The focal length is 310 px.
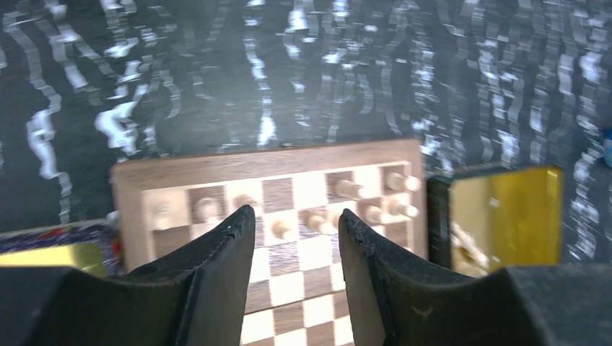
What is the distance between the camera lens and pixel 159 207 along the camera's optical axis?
0.25 meters

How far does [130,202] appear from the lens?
0.24 m

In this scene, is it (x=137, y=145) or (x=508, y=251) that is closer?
(x=137, y=145)

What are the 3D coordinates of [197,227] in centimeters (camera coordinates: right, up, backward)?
(-8.5, -4.3, -25.8)

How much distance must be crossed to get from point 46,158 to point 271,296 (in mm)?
216

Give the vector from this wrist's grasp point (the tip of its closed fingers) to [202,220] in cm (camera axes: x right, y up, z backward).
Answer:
(-7.9, -1.9, -10.9)

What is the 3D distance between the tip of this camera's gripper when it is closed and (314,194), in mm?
142

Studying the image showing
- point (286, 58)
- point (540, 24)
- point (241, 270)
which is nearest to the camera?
point (241, 270)

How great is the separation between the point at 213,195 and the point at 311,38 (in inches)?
6.94

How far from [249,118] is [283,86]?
45mm

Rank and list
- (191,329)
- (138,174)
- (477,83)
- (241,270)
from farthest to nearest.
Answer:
1. (477,83)
2. (138,174)
3. (241,270)
4. (191,329)

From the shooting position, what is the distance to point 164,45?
0.26 metres

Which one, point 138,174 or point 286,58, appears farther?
point 286,58

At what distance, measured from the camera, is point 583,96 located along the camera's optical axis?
1.453ft

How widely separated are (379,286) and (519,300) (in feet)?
0.14

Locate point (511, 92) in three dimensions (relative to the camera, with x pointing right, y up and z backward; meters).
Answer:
(0.271, 0.107, -0.396)

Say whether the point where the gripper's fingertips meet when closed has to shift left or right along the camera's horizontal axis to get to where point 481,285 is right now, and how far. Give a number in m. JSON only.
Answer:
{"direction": "right", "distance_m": 0.024}

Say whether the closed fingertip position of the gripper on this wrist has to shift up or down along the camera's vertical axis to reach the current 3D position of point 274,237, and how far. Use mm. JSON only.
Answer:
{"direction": "down", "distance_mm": 38}

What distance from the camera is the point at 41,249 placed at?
0.652 feet

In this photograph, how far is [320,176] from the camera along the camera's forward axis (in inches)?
11.45

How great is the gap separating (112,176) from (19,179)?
72 mm

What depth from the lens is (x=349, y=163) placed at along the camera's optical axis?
11.81 inches

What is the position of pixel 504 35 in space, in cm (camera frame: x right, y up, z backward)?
(25.4, 17.5, -38.4)

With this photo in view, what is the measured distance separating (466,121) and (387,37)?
0.14m

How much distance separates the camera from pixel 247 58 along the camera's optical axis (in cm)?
28.4

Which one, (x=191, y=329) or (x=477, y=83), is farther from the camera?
(x=477, y=83)

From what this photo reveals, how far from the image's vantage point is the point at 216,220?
10.33 inches
